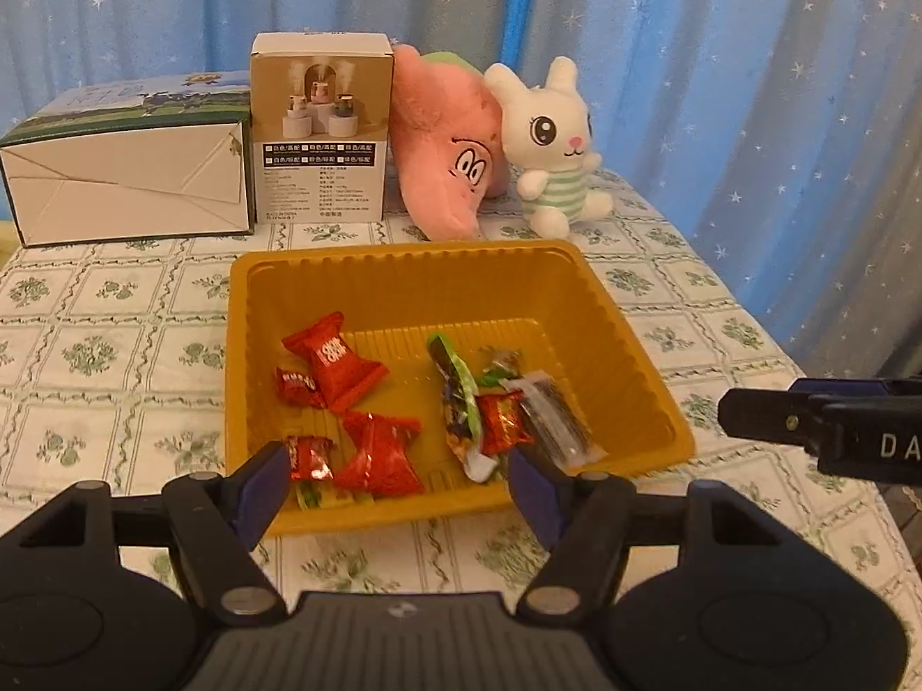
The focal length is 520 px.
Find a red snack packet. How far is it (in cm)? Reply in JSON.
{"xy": [343, 373], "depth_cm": 34.9}
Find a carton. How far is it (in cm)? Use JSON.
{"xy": [319, 88], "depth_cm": 43.7}
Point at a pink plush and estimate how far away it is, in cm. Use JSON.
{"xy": [447, 147], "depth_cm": 50.3}
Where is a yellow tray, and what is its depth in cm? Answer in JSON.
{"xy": [536, 298], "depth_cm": 42.3}
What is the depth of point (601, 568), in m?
0.066
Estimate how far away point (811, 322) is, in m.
0.919
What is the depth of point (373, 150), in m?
0.487
